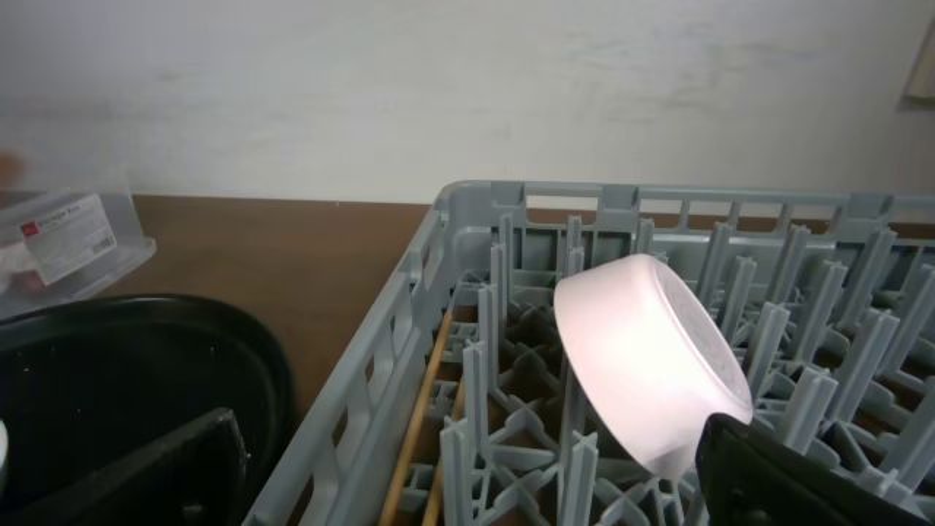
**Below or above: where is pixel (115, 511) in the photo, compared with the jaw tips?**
below

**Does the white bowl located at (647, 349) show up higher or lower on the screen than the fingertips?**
higher

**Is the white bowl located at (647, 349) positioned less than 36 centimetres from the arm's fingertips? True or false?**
true

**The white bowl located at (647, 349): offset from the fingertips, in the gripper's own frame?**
right by 8.2 centimetres, down by 5.3 centimetres and forward by 10.6 centimetres

